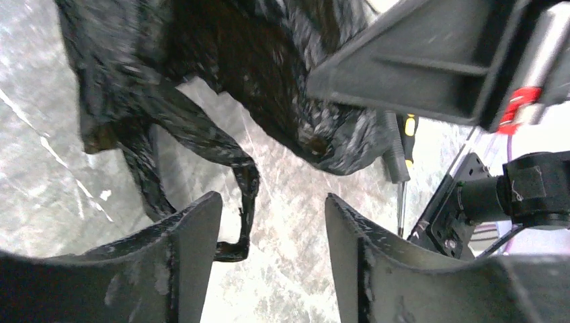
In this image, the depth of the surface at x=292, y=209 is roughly 308 mm.
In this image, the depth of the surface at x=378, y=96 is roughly 142 mm.
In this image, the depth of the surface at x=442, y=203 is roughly 416 mm.
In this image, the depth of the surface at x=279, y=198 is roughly 304 mm.
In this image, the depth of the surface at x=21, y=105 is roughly 220 mm.
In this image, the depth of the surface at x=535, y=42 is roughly 104 mm.
